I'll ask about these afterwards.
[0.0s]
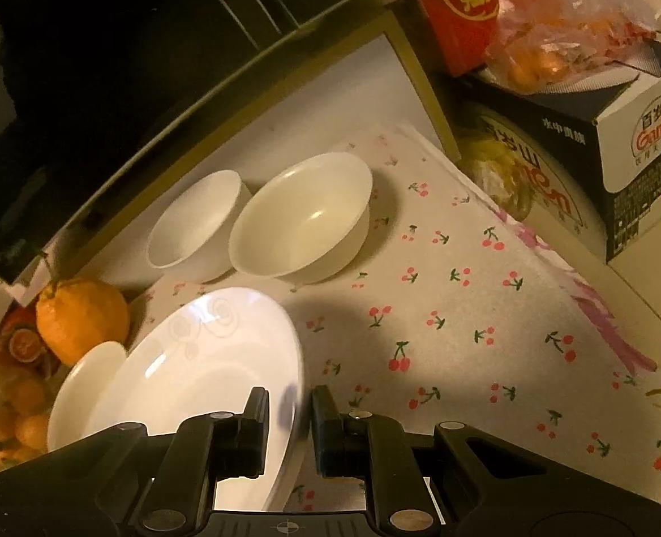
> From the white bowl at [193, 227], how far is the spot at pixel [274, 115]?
The distance is about 13.4 centimetres.
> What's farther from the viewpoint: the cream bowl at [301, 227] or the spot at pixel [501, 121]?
The spot at pixel [501, 121], it's more distant.
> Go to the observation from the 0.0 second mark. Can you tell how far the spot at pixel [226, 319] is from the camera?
It's about 19.1 centimetres away.
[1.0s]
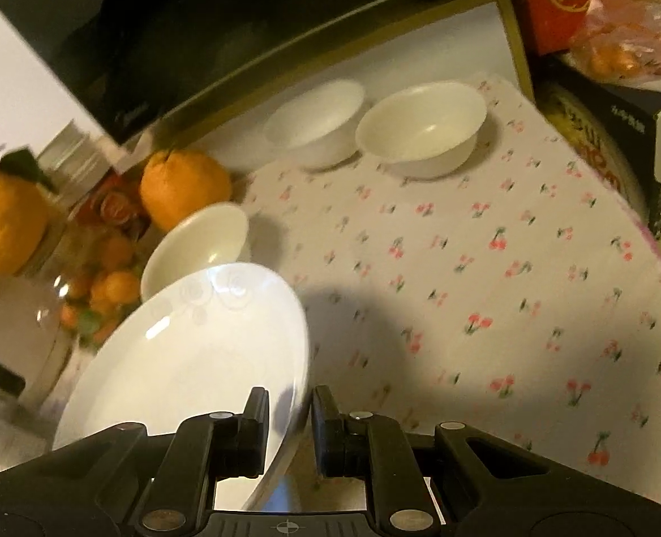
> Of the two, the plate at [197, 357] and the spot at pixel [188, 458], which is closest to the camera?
The spot at pixel [188, 458] is the nearer one.
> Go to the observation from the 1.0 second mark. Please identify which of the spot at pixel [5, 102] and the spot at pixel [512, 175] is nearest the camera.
The spot at pixel [512, 175], I think.
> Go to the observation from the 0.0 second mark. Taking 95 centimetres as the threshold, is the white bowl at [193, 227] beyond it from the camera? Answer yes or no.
No
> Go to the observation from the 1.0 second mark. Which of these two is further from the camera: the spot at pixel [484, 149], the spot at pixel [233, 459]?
The more distant is the spot at pixel [484, 149].
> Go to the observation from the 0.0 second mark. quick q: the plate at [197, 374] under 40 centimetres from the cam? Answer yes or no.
Yes
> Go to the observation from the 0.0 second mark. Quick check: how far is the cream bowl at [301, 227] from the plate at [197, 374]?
Somewhere around 16.8 centimetres.
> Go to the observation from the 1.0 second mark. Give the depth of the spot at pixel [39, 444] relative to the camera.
About 29.8 centimetres from the camera.
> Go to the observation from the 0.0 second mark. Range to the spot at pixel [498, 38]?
The camera is 44.5 centimetres from the spot at pixel [498, 38].
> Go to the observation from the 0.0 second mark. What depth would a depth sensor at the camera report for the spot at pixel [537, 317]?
It's roughly 19.6 centimetres from the lens.
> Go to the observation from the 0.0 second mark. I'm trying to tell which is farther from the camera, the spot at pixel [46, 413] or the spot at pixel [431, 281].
The spot at pixel [46, 413] is deeper.
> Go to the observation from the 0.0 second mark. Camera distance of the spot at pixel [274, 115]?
That's 38.6 centimetres.
